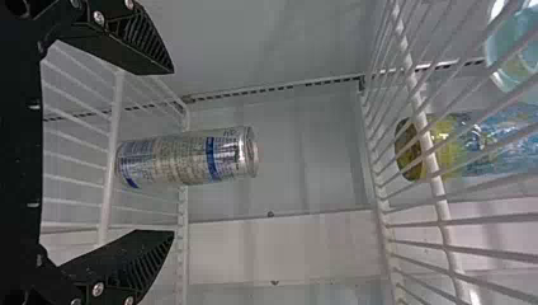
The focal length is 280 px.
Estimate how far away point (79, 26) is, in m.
0.110
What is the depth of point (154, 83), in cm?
37.2
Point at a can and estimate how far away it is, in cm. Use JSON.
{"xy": [193, 158], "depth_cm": 25.4}
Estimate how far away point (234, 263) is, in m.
0.383
